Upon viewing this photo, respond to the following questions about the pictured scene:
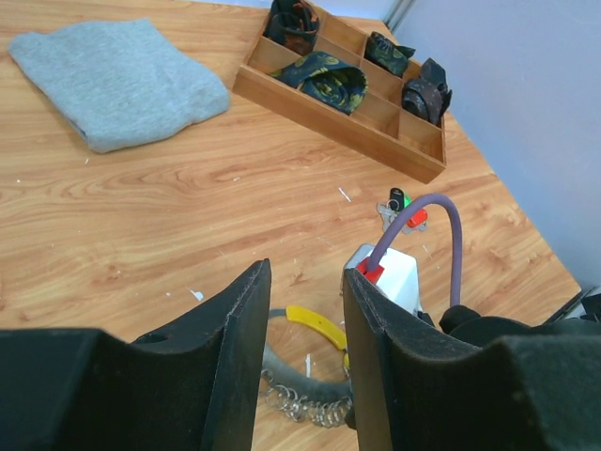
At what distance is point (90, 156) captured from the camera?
15.70 inches

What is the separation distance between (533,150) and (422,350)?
791 millimetres

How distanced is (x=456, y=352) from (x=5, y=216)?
41.0 cm

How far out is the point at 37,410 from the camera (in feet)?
0.100

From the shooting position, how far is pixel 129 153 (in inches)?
16.49

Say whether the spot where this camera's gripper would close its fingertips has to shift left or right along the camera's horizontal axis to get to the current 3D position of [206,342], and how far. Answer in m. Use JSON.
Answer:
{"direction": "left", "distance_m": 0.018}

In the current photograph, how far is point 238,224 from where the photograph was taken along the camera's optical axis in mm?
432

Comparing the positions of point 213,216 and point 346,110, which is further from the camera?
point 346,110

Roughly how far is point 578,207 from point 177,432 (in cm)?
81.5

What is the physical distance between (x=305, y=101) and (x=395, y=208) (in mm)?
203

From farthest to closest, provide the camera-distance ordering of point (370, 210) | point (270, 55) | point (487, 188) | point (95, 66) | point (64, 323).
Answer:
point (487, 188) > point (270, 55) > point (370, 210) > point (95, 66) > point (64, 323)

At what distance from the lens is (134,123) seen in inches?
16.12

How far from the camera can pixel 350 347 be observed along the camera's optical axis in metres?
0.116

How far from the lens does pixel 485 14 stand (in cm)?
72.0

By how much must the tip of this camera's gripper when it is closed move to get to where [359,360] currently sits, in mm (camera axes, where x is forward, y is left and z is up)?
(-50, -15, -17)

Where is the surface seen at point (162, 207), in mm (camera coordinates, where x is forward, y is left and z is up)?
(404, 158, 24)

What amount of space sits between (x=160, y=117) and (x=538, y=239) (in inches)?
26.13

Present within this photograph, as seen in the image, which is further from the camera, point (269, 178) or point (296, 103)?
point (296, 103)

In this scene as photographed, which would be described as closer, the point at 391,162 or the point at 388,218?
the point at 388,218

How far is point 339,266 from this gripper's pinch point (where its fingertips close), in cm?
31.5

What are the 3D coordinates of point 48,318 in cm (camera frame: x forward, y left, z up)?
(31.1, 22.2, -7.7)

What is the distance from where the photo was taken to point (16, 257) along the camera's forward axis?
324 millimetres

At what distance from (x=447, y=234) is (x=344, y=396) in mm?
313

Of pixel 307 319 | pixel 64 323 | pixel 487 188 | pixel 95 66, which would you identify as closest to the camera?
pixel 64 323

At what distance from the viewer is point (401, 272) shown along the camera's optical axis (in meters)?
0.262

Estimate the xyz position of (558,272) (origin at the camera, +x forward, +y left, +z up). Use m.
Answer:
(0.645, -0.448, -0.077)

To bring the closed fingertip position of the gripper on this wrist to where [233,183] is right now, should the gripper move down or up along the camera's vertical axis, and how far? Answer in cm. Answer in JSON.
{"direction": "up", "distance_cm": 7.5}
